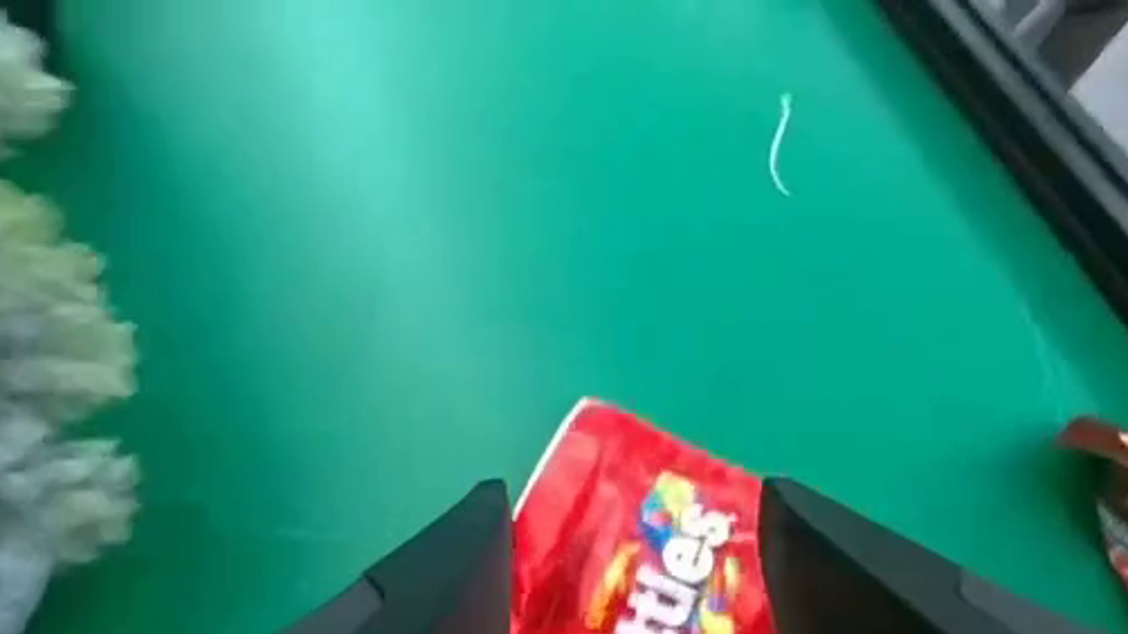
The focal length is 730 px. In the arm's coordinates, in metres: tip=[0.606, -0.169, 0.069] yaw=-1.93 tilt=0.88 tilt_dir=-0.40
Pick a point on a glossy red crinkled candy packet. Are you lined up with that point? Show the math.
Glossy red crinkled candy packet: at (666, 619)
Where the gripper would land, going straight down: (598, 604)
Offset right in the image ≈ 0.014 m
Offset up in the image ≈ -0.003 m
Image right, in the arm's axes = (cos(yaw), sin(yaw)) = (cos(-1.93), sin(-1.93)) = (-0.352, -0.936)
Image up, in the arm's axes = (-sin(yaw), cos(yaw)) = (0.936, -0.352)
Move = offset right × image right + offset up × image up = 0.014 × (-0.352, -0.936) + (-0.003) × (0.936, -0.352) = (-0.008, -0.012) m
Goal = tip + move = (0.606, -0.169) + (-0.008, -0.012) = (0.598, -0.181) m
Length of the move = √((-0.008)² + (-0.012)²) = 0.014 m
Lined up (within 0.02 m)? 0.014 < 0.02, so yes
